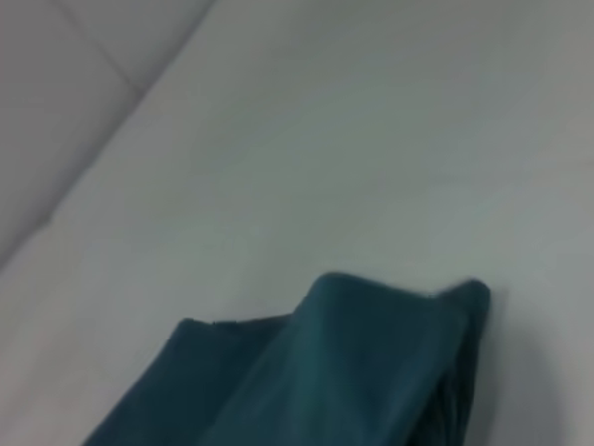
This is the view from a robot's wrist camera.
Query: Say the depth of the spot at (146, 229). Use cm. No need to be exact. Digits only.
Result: 78
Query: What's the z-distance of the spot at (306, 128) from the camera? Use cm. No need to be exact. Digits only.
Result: 71
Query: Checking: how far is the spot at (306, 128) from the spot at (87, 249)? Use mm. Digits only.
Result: 278
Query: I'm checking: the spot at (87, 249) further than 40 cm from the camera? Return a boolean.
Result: True
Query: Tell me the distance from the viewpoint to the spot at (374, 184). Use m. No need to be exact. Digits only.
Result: 0.58
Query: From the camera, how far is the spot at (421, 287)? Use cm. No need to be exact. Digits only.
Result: 47
